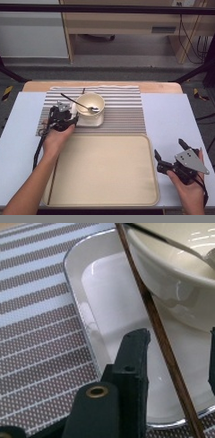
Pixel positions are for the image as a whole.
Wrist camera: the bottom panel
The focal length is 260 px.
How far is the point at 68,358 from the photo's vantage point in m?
0.164

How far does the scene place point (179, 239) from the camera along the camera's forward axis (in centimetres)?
17.1

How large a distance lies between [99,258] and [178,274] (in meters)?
0.120

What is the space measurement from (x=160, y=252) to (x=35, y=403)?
11.8 centimetres

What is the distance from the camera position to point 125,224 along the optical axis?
11.6 cm

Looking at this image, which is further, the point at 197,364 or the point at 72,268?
the point at 72,268

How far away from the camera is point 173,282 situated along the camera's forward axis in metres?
0.106

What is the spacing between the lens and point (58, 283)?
0.203m

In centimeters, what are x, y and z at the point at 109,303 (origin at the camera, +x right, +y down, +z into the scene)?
(0.2, -1.9, 18.2)

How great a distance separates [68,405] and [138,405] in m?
0.082

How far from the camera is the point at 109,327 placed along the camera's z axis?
171mm

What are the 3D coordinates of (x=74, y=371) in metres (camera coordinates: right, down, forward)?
(-0.019, 0.024, 0.159)

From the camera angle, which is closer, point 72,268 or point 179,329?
point 179,329

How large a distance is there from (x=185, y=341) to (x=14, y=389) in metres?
0.104

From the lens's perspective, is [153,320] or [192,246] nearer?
[153,320]

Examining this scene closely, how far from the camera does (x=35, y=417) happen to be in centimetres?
14.7

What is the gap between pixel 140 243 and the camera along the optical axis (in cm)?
11.0
